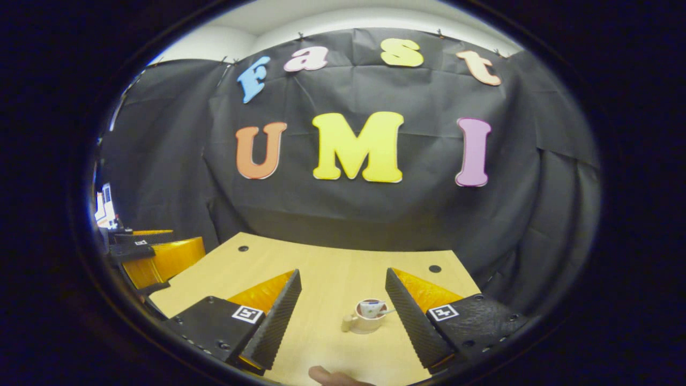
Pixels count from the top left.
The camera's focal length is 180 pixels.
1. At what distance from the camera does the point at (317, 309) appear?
The depth is 404 mm.
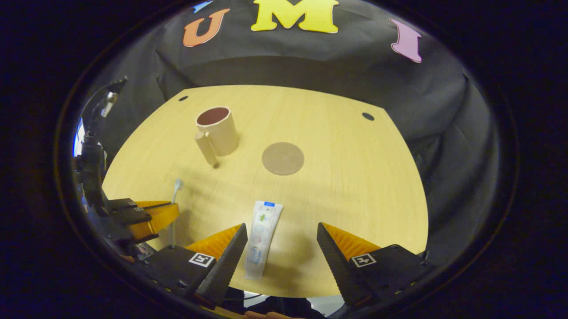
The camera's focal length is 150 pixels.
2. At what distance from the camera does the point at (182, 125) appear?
The depth is 391 mm.
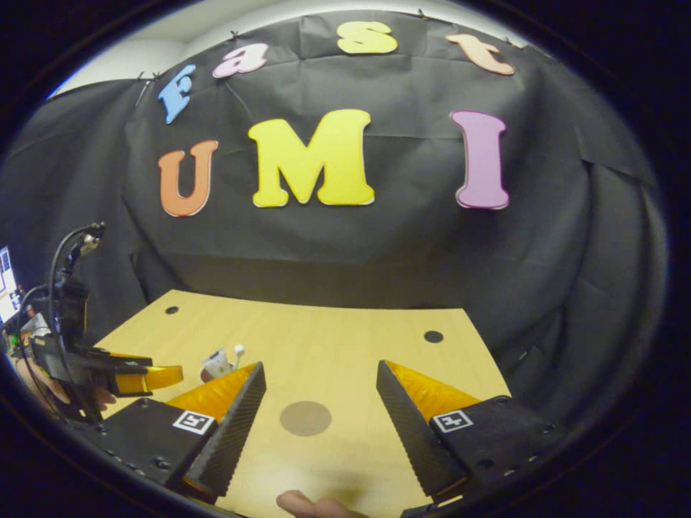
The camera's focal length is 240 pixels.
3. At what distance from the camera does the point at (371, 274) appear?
The depth is 654 mm.
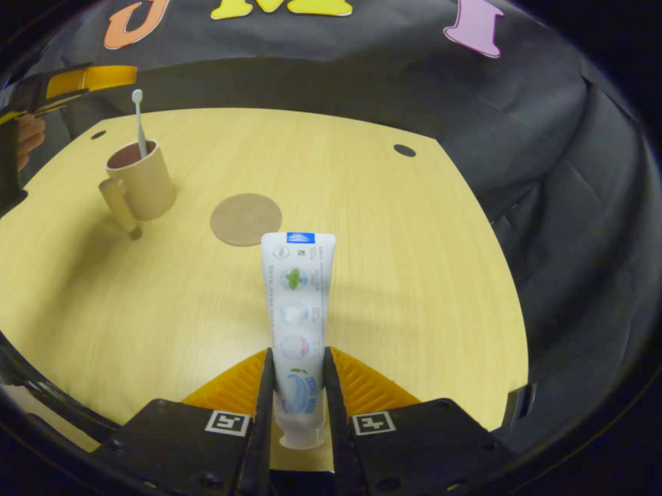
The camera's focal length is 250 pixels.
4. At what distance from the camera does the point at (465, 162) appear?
The depth is 624 mm.
